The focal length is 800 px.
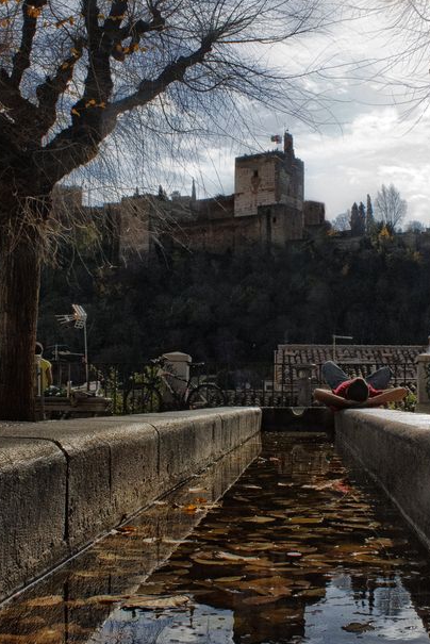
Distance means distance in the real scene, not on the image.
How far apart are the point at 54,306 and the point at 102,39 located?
67696 millimetres

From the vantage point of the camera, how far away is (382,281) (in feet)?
250

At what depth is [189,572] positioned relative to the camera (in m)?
3.16

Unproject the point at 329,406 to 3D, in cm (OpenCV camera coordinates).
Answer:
(169, 124, 1170)

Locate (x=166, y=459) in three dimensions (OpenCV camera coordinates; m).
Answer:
(-0.34, 0.97, 5.65)

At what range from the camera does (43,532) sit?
3.17 metres

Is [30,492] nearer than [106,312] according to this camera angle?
Yes

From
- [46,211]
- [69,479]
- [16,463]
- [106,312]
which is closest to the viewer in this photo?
[16,463]

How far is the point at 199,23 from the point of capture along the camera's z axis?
351 inches

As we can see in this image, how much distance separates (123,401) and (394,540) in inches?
415

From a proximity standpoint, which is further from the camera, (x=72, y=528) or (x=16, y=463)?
(x=72, y=528)

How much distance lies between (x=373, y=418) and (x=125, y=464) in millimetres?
2985

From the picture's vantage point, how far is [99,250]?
33.0 feet

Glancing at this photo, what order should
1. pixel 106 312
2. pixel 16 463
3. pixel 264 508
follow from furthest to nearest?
1. pixel 106 312
2. pixel 264 508
3. pixel 16 463

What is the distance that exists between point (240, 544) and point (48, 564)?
907 millimetres

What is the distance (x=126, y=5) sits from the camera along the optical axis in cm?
904

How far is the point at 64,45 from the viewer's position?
8728 millimetres

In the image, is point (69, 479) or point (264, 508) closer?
point (69, 479)

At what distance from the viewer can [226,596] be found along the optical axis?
9.10ft

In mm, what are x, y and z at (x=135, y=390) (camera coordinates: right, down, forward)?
(-1564, 1352, 15938)

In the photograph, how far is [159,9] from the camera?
9.00m

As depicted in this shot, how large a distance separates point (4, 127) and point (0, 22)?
1.10 metres

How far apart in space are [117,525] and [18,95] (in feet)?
18.5
